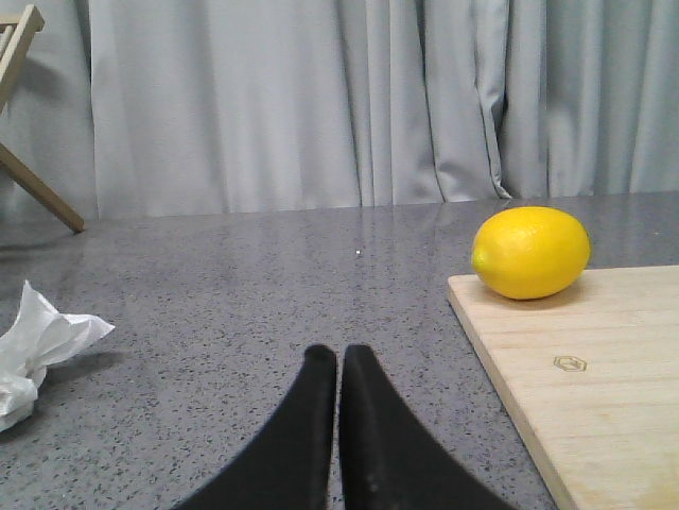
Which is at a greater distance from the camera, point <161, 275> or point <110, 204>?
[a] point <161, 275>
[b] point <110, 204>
b

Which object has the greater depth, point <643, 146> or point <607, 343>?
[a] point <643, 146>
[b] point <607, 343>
a

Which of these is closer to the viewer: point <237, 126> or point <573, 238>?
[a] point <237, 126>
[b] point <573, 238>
b

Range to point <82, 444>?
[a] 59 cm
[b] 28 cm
b

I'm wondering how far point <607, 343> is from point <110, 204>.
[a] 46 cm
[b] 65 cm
b

